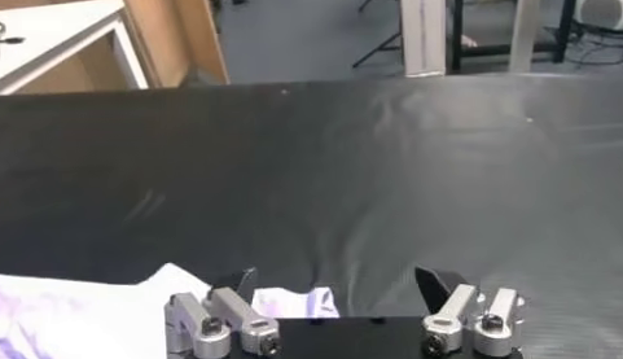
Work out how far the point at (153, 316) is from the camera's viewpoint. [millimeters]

289 millimeters

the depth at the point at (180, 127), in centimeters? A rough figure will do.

52 centimeters

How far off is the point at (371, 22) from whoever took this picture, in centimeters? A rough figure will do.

294 centimeters

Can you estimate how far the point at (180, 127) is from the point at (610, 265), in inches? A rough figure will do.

18 inches

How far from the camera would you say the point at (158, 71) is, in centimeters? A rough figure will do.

216 centimeters

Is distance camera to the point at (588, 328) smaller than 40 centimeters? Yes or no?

yes

